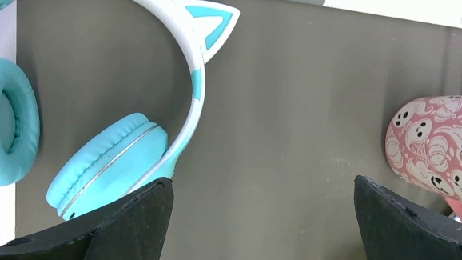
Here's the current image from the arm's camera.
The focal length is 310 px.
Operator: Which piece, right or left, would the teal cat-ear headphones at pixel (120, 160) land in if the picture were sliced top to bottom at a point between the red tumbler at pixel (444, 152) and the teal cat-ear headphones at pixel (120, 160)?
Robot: Left.
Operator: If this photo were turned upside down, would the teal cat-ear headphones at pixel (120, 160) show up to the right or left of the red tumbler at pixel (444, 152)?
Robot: Right.
